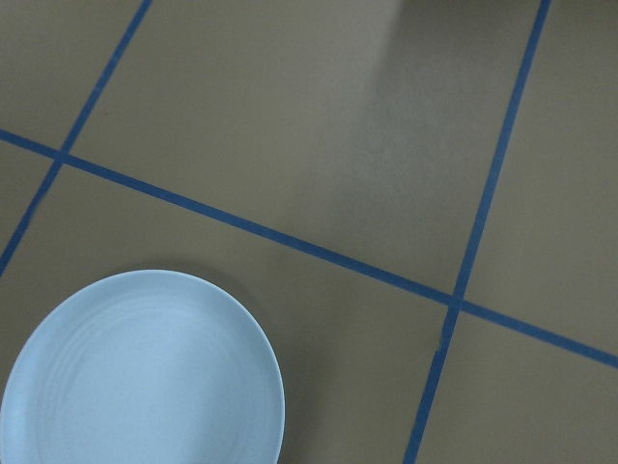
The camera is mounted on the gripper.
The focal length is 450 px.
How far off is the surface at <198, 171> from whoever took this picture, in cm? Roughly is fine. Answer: Its depth is about 43 cm.
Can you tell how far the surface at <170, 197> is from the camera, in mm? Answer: 424 mm, roughly.
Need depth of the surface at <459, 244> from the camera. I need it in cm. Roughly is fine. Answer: 41 cm.
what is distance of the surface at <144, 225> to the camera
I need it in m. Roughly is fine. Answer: The camera is 0.42 m from the surface at <144, 225>.
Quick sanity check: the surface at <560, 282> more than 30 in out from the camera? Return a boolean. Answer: False
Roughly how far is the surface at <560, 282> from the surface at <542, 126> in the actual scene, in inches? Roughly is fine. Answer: Straight line: 6 in.
